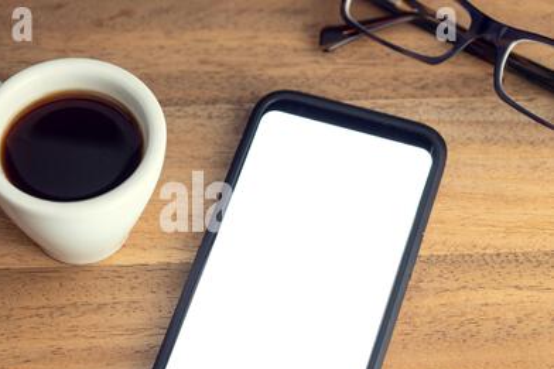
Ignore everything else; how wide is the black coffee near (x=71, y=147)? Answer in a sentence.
For the black coffee near (x=71, y=147), the width is 52 mm.

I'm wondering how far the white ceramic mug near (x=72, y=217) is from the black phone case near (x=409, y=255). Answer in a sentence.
The actual distance between the black phone case near (x=409, y=255) and the white ceramic mug near (x=72, y=217) is close to 134 mm.

